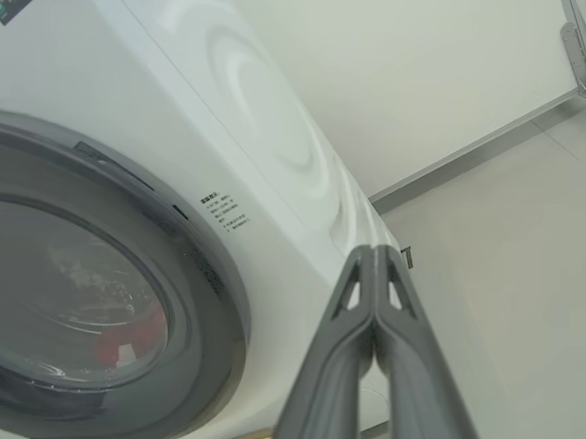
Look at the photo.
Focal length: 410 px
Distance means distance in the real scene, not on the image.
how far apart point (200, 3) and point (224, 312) Approximately 15.6 in.
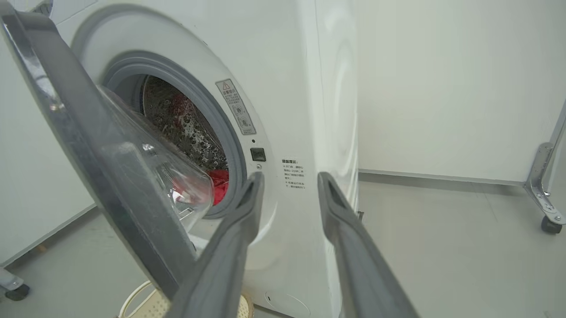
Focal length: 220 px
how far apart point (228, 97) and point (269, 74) Approximately 3.1 in.
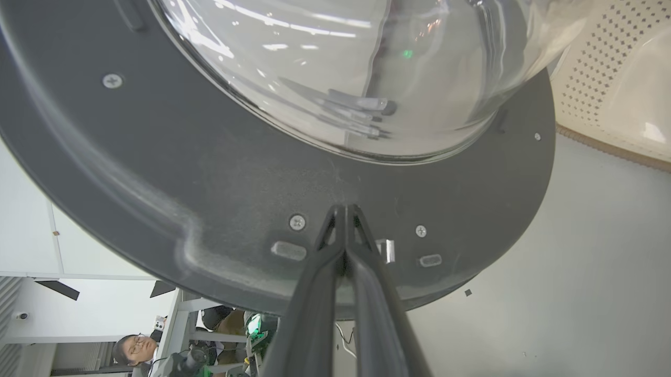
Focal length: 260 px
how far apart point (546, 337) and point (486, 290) Approximately 5.8 in.
